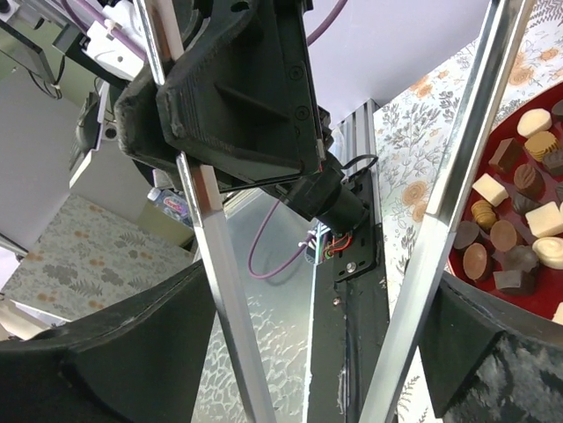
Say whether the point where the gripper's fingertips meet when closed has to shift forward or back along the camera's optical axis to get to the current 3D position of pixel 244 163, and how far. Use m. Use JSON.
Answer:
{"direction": "back", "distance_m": 0.023}

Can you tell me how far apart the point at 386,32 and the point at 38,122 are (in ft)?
7.386

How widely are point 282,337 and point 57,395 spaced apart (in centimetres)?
51.3

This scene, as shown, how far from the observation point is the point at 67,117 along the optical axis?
238.4 centimetres

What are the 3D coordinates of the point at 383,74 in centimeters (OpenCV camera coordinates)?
(19.5, -26.2, 71.4)

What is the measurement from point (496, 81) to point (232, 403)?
0.574 meters

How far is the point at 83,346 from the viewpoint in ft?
0.216

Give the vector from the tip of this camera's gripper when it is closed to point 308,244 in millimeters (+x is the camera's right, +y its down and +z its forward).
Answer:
(33, 34, 478)

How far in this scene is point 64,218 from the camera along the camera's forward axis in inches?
86.86

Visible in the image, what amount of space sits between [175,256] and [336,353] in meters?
2.157

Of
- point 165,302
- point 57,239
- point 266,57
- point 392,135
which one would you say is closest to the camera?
point 165,302

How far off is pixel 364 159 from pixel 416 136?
0.326ft

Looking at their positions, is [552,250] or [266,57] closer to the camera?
[266,57]

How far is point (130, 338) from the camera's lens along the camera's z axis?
8.1 centimetres

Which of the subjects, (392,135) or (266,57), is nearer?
(266,57)

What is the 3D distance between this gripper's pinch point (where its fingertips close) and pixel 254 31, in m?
0.096

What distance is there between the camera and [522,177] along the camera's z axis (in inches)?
14.35

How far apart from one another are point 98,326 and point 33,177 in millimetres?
2462

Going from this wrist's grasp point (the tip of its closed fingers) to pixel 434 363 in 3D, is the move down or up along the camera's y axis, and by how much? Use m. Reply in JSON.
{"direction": "down", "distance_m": 0.026}

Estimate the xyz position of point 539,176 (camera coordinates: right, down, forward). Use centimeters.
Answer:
(25.8, -3.5, 35.7)

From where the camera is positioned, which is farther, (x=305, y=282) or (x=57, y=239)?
(x=57, y=239)

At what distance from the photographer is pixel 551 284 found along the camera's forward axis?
0.302 m

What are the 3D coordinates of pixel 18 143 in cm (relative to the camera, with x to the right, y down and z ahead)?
(-141.5, -36.9, 217.9)

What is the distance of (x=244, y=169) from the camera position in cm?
13.5

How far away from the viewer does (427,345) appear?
116mm

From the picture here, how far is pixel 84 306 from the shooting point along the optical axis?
6.489 feet

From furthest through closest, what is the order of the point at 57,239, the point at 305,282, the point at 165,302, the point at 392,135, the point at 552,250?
the point at 57,239 → the point at 392,135 → the point at 305,282 → the point at 552,250 → the point at 165,302
